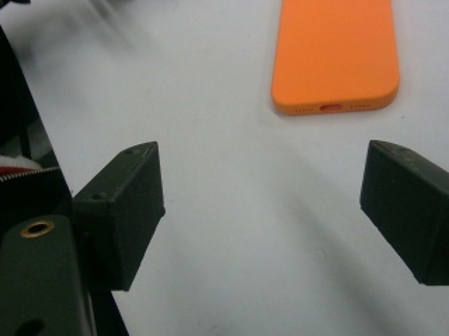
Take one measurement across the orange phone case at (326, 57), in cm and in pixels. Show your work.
True span: about 7.2 cm
Opposite edges: (277, 57), (396, 57)
Span in the image = 396 - 277 = 119 px
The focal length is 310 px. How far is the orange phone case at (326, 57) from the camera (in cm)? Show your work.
Depth = focal length * true span / span in the image = 310 * 7.2 / 119 = 18.8 cm
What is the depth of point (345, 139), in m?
0.171
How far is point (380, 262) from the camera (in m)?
0.135
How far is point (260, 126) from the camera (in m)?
0.194
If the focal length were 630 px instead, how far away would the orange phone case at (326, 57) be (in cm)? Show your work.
Depth = focal length * true span / span in the image = 630 * 7.2 / 119 = 38.1 cm
